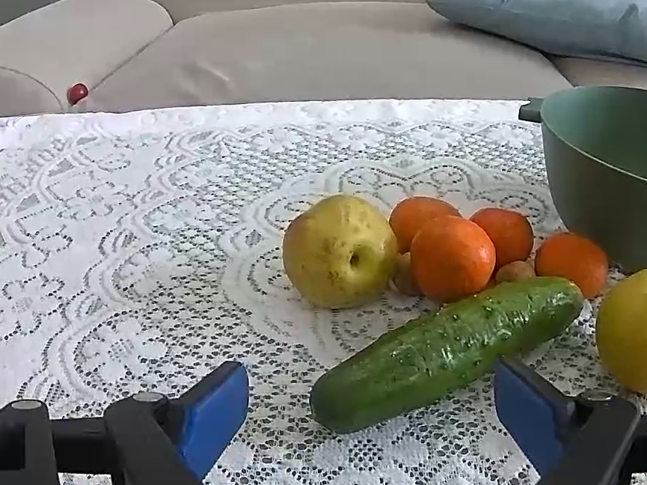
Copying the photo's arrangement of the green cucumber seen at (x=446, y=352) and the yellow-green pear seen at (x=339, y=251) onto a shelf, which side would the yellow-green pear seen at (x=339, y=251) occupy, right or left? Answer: left
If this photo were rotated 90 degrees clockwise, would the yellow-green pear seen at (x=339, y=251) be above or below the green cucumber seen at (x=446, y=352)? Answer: above
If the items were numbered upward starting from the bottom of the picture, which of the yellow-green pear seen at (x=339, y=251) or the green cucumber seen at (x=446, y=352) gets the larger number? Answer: the yellow-green pear
